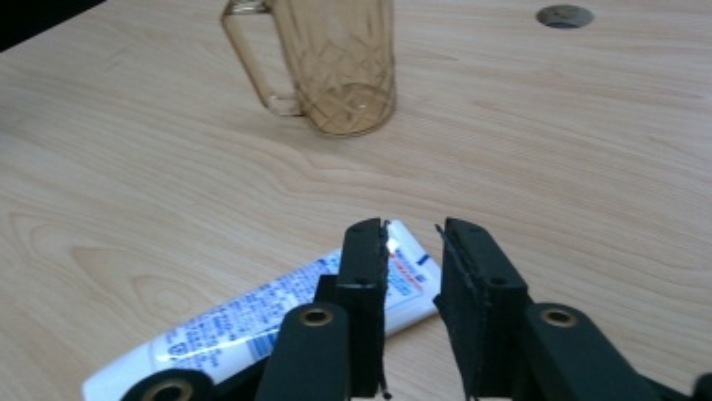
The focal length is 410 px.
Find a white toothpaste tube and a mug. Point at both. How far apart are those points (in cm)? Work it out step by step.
White toothpaste tube: at (225, 339), depth ≈ 16.6 cm
Mug: at (336, 32), depth ≈ 24.5 cm
Offset in the image plane ≈ 16.6 cm
Depth offset = 24.5 - 16.6 = 7.9 cm
Straight-line distance = √(offset in the image plane² + depth offset²) = √(16.6² + 7.9²) = 18.4 cm
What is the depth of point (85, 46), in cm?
44.7
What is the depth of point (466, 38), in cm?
36.5
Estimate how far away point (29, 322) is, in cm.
21.8
